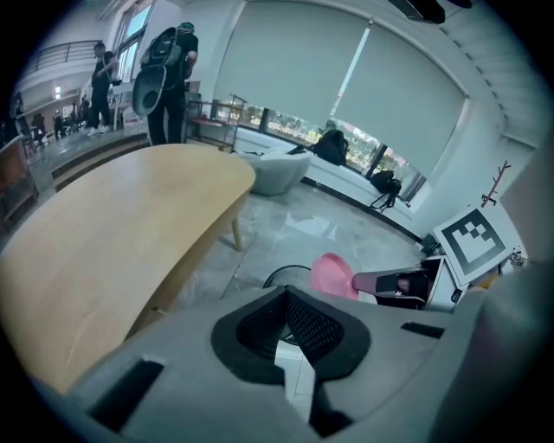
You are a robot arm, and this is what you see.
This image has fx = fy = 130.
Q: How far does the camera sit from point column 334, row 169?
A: 1.42 m
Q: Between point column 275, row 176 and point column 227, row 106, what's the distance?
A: 1.40 m
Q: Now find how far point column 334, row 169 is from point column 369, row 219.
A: 0.87 m
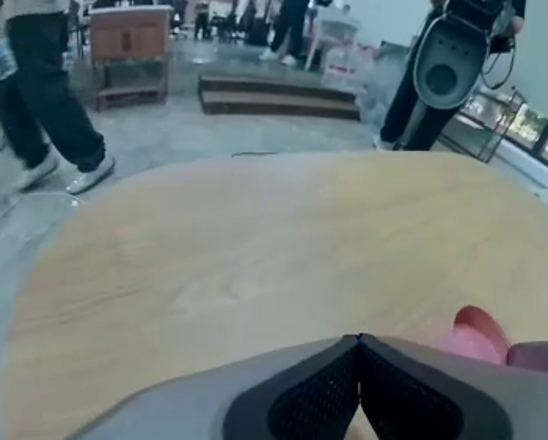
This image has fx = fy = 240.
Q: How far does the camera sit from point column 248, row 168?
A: 0.31 m
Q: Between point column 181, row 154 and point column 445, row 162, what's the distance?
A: 1.24 m
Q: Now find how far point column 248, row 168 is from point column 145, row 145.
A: 1.29 m
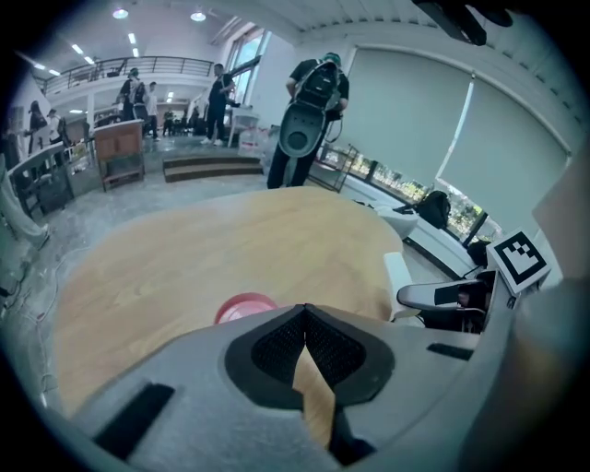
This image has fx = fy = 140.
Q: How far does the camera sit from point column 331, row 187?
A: 1.92 m
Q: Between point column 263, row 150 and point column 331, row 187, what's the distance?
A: 1.34 m
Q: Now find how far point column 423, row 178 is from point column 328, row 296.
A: 2.01 m
